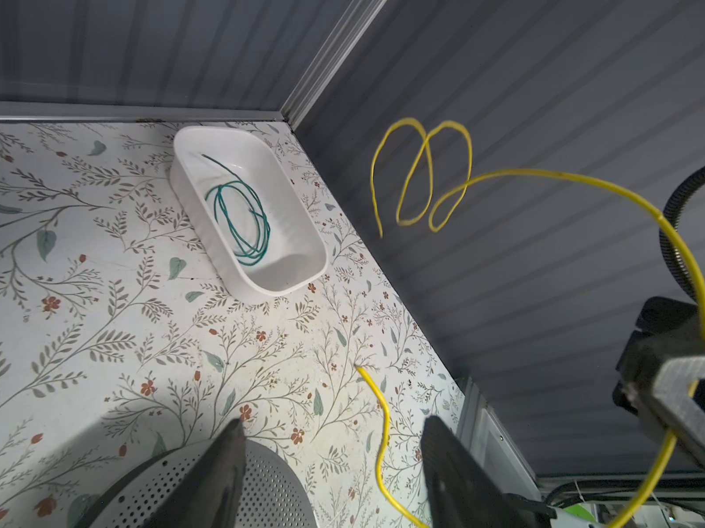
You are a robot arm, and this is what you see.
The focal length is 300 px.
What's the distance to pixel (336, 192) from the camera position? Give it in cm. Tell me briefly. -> Roughly 73.5 centimetres from the viewpoint.
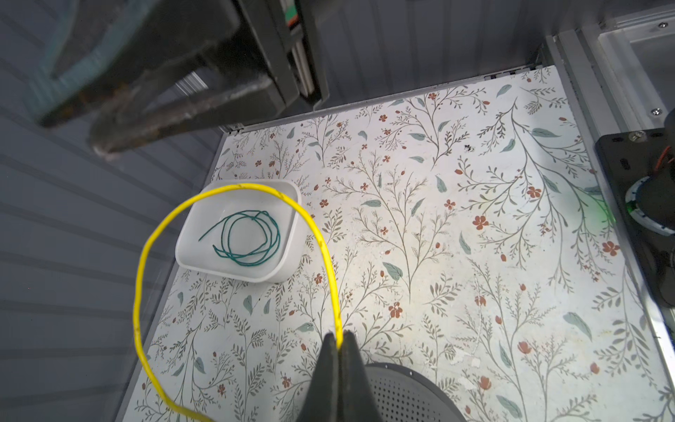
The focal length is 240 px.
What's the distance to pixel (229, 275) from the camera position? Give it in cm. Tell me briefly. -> Roughly 36.2 centimetres from the viewpoint.
